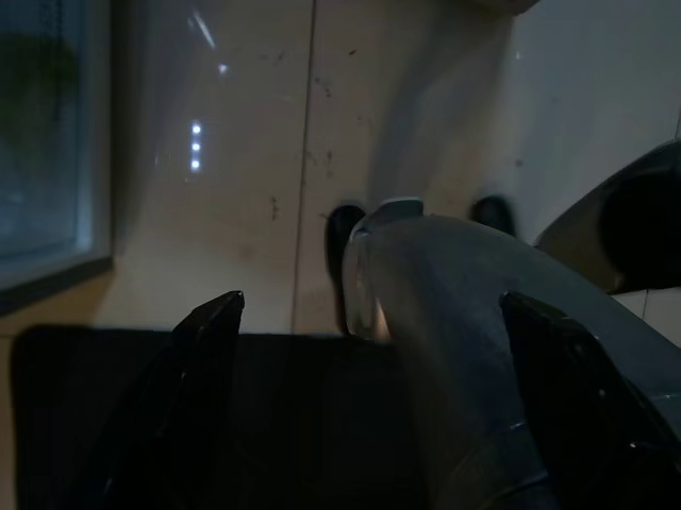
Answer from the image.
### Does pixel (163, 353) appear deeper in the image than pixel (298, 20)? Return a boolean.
False

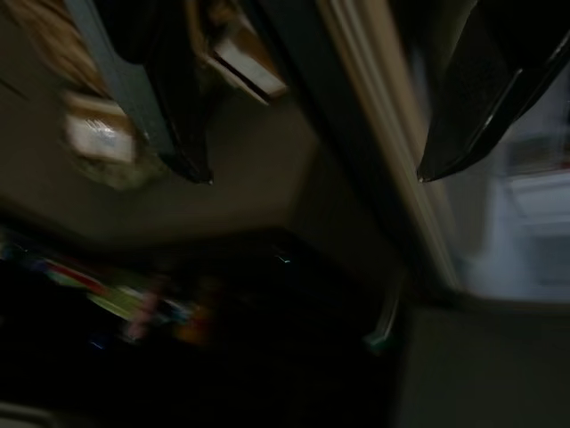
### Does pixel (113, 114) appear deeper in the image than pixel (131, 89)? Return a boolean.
True

